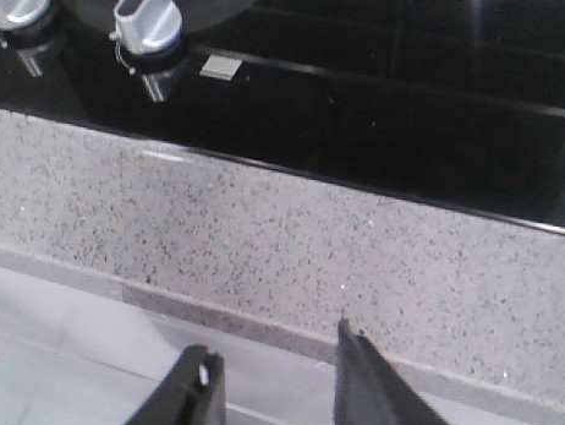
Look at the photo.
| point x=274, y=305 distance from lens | 0.30 m. |
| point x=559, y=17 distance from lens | 0.37 m. |
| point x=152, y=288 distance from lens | 0.31 m. |
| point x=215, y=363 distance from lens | 0.10 m. |
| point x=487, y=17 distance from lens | 0.37 m. |
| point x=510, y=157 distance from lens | 0.32 m. |
